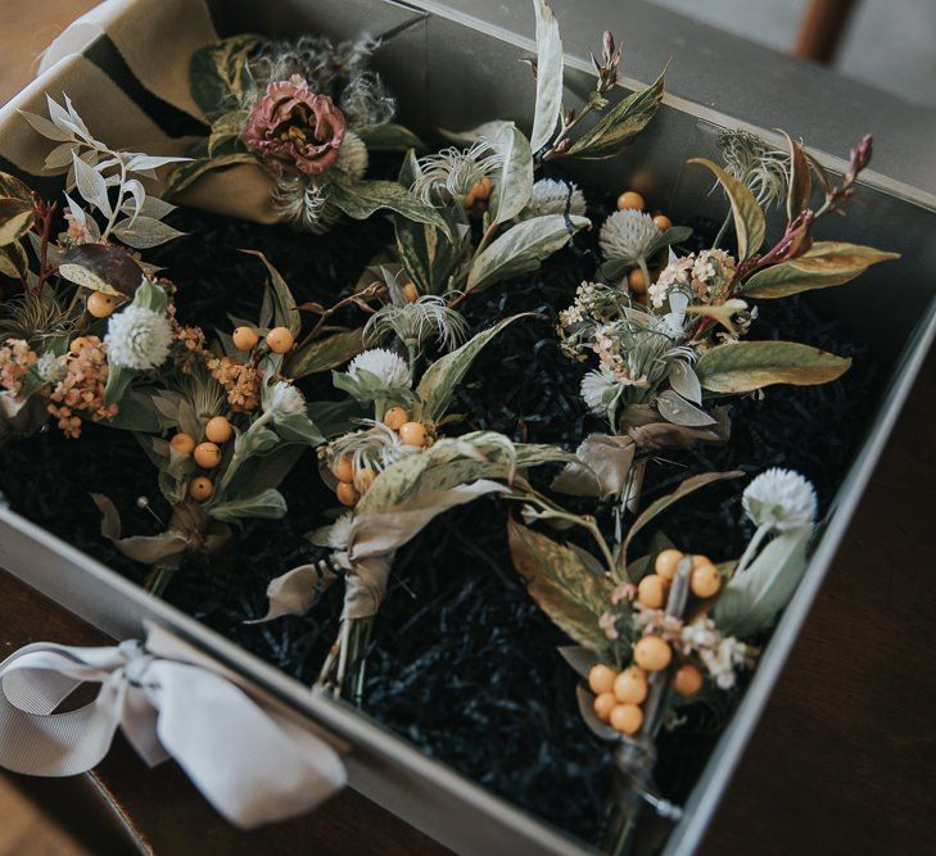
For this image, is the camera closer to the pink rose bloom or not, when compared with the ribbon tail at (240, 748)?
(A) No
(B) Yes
(A)
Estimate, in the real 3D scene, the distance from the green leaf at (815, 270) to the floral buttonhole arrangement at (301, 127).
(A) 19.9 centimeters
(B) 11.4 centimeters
(A)
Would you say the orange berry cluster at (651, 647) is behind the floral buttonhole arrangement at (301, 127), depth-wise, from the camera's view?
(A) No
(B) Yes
(A)
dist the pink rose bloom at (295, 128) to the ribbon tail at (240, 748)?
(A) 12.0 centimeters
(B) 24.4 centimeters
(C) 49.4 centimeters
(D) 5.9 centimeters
(B)
